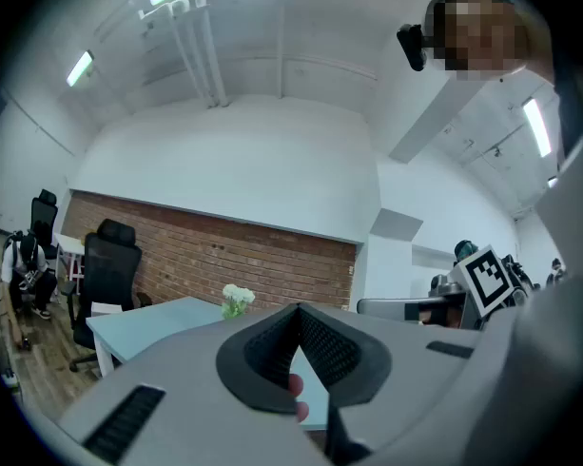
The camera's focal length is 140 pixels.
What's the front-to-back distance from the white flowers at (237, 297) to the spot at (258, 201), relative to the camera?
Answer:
55.4 cm.
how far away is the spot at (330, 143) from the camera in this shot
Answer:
121.9 cm.
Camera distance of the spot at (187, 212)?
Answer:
113.1 cm.
